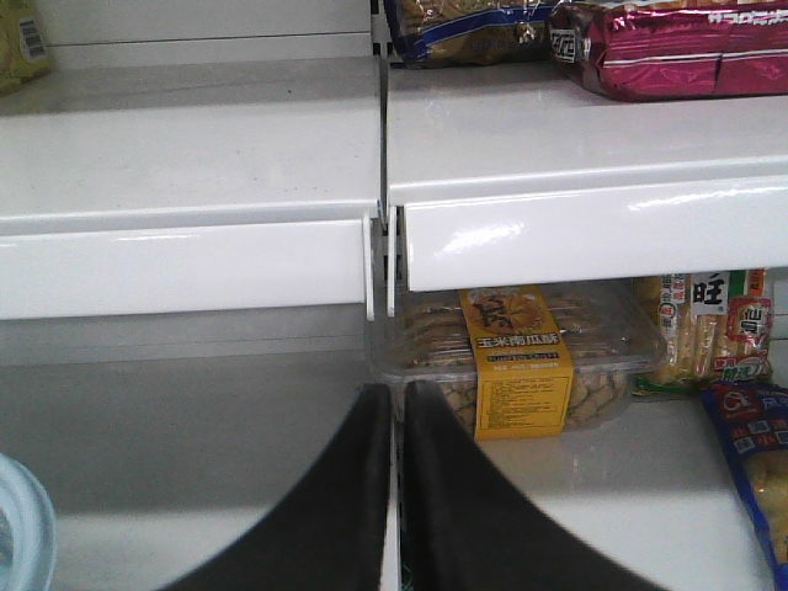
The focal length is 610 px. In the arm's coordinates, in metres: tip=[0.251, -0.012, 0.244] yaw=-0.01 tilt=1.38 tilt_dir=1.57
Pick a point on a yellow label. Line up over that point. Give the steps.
Yellow label: at (517, 357)
Spot straight below the gripper: below the image
Gap right in the image ≈ 0.086 m
Gap up in the image ≈ 0.282 m
Image right, in the arm's axes = (cos(yaw), sin(yaw)) = (cos(-0.01), sin(-0.01)) = (1.000, -0.010)
Image up, in the arm's axes = (-sin(yaw), cos(yaw)) = (0.010, 1.000)
Move = gap right × image right + gap up × image up = 0.086 × (1.000, -0.010) + 0.282 × (0.010, 1.000) = (0.089, 0.281) m
New position = tip + move = (0.251, -0.012) + (0.089, 0.281) = (0.340, 0.269) m
Distance to move = √(0.089² + 0.281²) = 0.295 m
Already lined up (within 0.02 m)? 0.295 ≥ 0.02, so no
